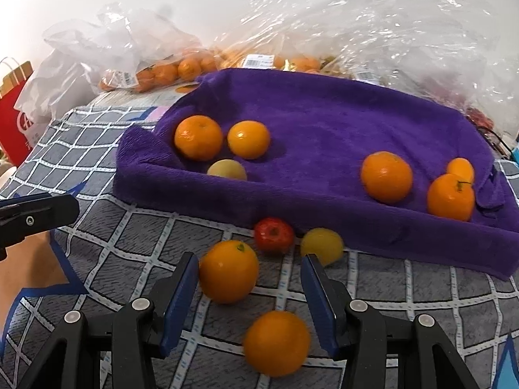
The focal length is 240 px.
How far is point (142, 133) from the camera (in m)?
0.166
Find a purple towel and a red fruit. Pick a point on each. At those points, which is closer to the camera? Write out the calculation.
Purple towel: at (322, 115), depth ≈ 25.1 cm
Red fruit: at (273, 234), depth ≈ 13.6 cm
Comparison: 13.6 < 25.1
Closer: red fruit
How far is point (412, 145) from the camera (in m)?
0.210
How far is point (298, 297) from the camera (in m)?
0.129
